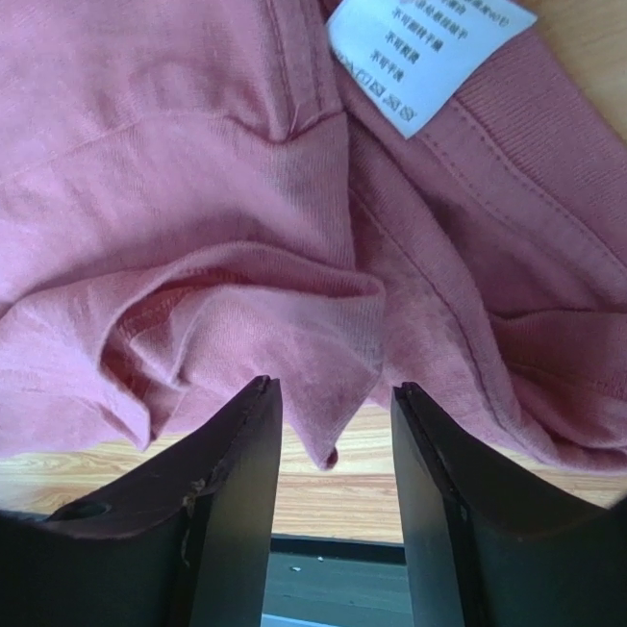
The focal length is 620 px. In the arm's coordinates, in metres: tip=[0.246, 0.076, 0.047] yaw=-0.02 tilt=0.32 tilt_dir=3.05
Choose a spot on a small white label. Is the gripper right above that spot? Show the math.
Small white label: pixel (413, 32)
Going straight down, the gripper lands at: (372, 289)
Gap right in the picture ≈ 0.007 m
Gap up in the picture ≈ 0.075 m
Picture right, in the arm's axes = (cos(yaw), sin(yaw)) = (cos(-0.02), sin(-0.02)) = (1.000, -0.020)
Picture up, in the arm's axes = (-sin(yaw), cos(yaw)) = (0.020, 1.000)
Move = gap right × picture right + gap up × picture up = 0.007 × (1.000, -0.020) + 0.075 × (0.020, 1.000) = (0.009, 0.075) m
Target = tip + move = (0.246, 0.076) + (0.009, 0.075) = (0.255, 0.151) m
Length of the move = √(0.009² + 0.075²) = 0.076 m
Lined up (within 0.02 m)? 0.076 ≥ 0.02, so no
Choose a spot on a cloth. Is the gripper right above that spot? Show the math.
Cloth: pixel (93, 212)
Going straight down, the gripper lands at: (372, 289)
Gap right in the picture ≈ -0.072 m
Gap up in the picture ≈ 0.021 m
Picture right, in the arm's axes = (cos(yaw), sin(yaw)) = (cos(-0.02), sin(-0.02)) = (1.000, -0.020)
Picture up, in the arm's axes = (-sin(yaw), cos(yaw)) = (0.020, 1.000)
Move = gap right × picture right + gap up × picture up = -0.072 × (1.000, -0.020) + 0.021 × (0.020, 1.000) = (-0.072, 0.022) m
Target = tip + move = (0.246, 0.076) + (-0.072, 0.022) = (0.174, 0.098) m
Length of the move = √((-0.072)² + 0.022²) = 0.075 m
Lined up (within 0.02 m)? 0.075 ≥ 0.02, so no
